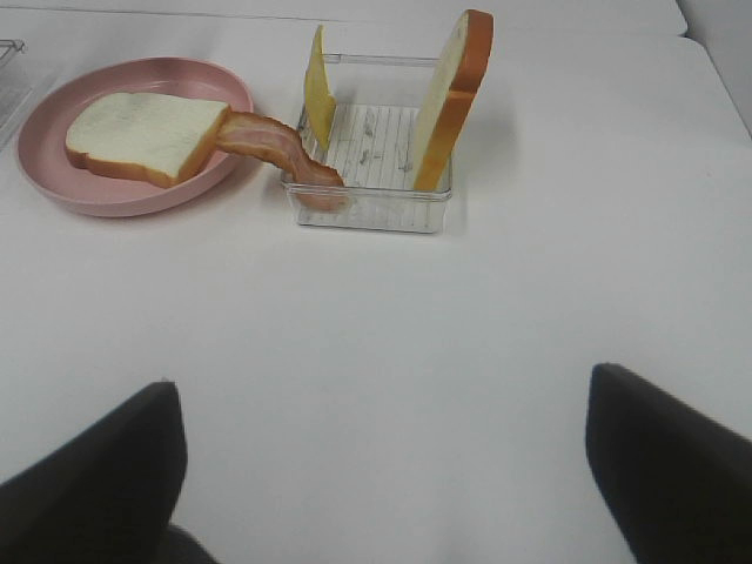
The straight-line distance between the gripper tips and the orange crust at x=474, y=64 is 0.33 m.
